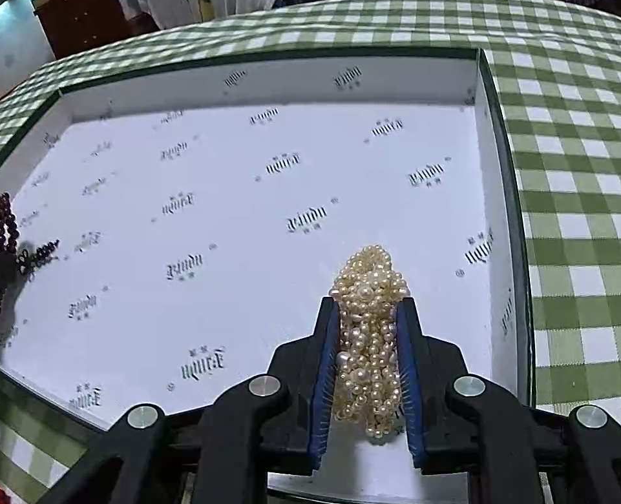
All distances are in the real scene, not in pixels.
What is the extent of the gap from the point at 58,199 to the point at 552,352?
286 millimetres

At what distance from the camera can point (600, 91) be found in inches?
7.80

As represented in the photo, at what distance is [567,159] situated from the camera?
17.1 cm

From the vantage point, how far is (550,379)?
115 mm

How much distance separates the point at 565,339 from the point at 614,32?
38.0cm

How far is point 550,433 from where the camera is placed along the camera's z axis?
6.3 centimetres

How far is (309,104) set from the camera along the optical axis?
0.753 ft

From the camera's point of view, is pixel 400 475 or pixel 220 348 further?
pixel 220 348

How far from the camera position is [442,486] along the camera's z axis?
10.3 centimetres

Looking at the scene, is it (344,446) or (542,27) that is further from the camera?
(542,27)

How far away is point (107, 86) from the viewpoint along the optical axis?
0.849ft

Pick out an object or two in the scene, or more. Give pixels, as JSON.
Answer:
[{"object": "bunched cream pearl strand", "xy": [372, 306]}]

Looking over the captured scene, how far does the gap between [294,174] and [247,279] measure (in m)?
0.06

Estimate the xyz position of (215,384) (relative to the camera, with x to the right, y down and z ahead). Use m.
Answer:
(-0.036, 0.049, 0.139)

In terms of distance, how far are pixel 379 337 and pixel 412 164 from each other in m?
0.10

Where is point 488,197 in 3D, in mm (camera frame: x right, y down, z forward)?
(76, -23, 157)

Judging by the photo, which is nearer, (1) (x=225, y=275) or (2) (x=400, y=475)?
(2) (x=400, y=475)

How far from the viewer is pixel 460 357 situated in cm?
8.9
